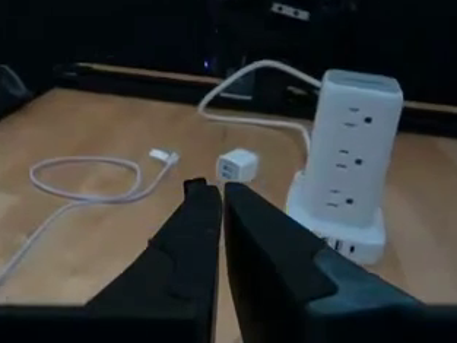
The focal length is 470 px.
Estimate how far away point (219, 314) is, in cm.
33.6
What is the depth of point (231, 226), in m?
0.087
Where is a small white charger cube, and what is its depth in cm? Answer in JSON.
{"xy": [238, 161], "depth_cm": 52.8}
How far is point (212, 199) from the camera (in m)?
0.093
